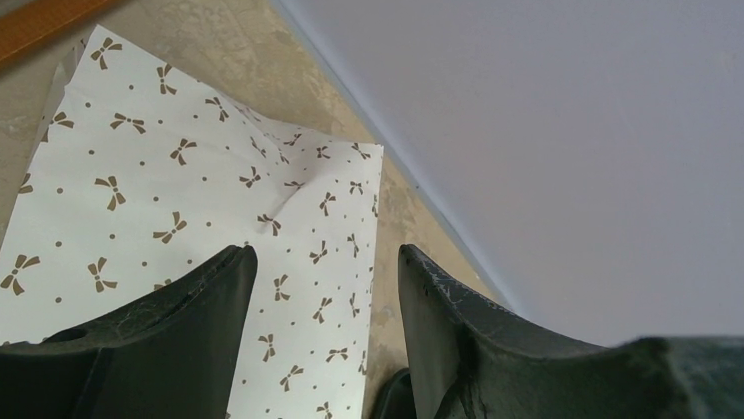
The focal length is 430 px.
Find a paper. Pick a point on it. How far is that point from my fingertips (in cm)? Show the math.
Where the fingertips would meet: pixel (323, 253), depth ≈ 14.8 cm
Paper: pixel (169, 176), depth ≈ 23.4 cm
Forward = object depth - fingertip depth = 23.4 - 14.8 = 8.6 cm
Right of the fingertips ≈ -8.8 cm
Down from the fingertips ≈ -2.8 cm
Straight-line distance = sqrt(forward^2 + right^2 + down^2) = sqrt(8.6^2 + (-8.8)^2 + (-2.8)^2) = 12.6 cm
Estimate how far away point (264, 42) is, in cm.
39.6
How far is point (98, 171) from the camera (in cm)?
21.5
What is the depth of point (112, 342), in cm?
6.8
